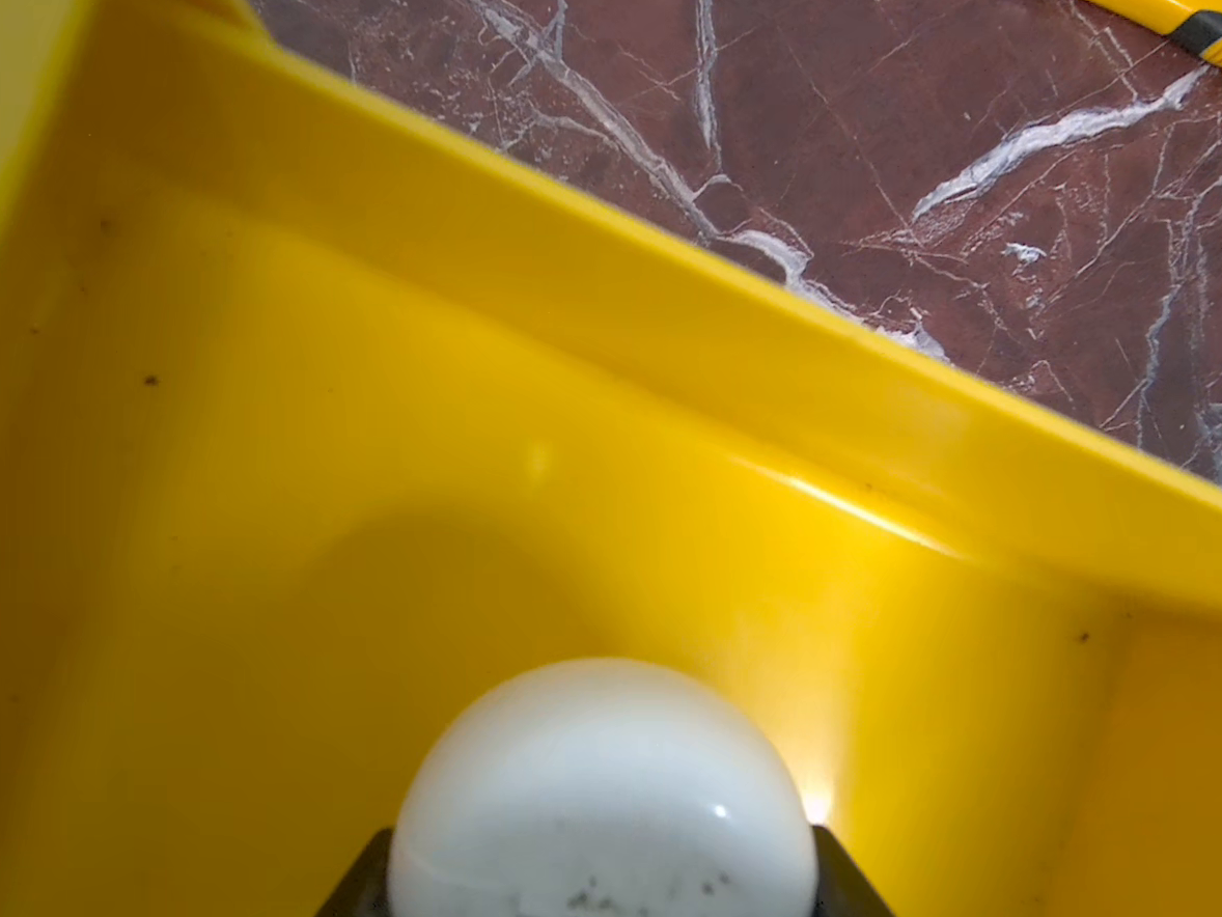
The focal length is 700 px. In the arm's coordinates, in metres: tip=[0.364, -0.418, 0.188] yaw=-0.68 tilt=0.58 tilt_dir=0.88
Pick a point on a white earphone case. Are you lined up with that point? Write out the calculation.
White earphone case: at (601, 874)
Where the gripper would land: (598, 851)
Gap right in the image ~ 0.000 m
Gap up in the image ~ 0.008 m (as if seen from straight overhead; perspective puts the point's pixel below the landing spot)
Image right, in the arm's axes = (cos(yaw), sin(yaw)) = (cos(-0.68), sin(-0.68)) = (0.778, -0.629)
Image up, in the arm's axes = (-sin(yaw), cos(yaw)) = (0.629, 0.778)
Move = gap right * image right + gap up * image up = 0.000 * (0.778, -0.629) + 0.008 * (0.629, 0.778) = (0.005, 0.006) m
Goal = tip + move = (0.364, -0.418) + (0.005, 0.006) = (0.369, -0.412) m
Distance to move = sqrt(0.005**2 + 0.006**2) = 0.008 m
Lined up (within 0.02 m)? 0.008 < 0.02, so yes
